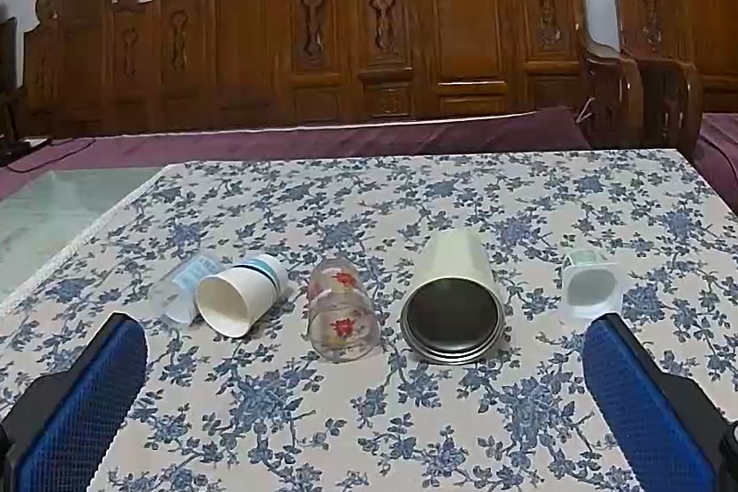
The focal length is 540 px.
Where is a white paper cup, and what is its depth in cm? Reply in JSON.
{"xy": [233, 297], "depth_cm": 51.5}
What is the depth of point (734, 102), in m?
1.35
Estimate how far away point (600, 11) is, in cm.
148.2
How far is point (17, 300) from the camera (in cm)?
61.1
